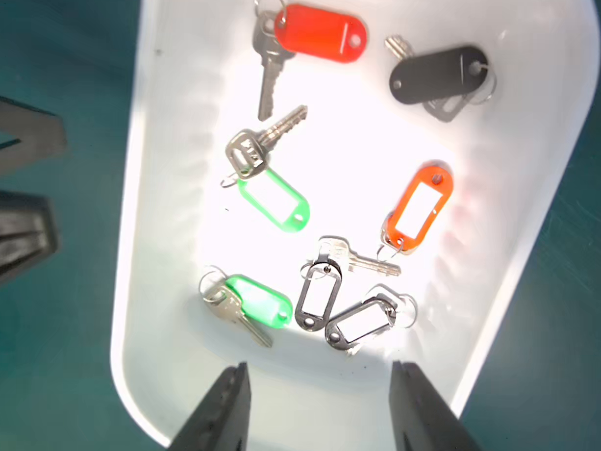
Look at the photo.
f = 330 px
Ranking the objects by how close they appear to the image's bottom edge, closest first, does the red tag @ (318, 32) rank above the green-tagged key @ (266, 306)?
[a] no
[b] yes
a
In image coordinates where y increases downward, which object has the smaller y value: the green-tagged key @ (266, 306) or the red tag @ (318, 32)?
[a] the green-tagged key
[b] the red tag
b
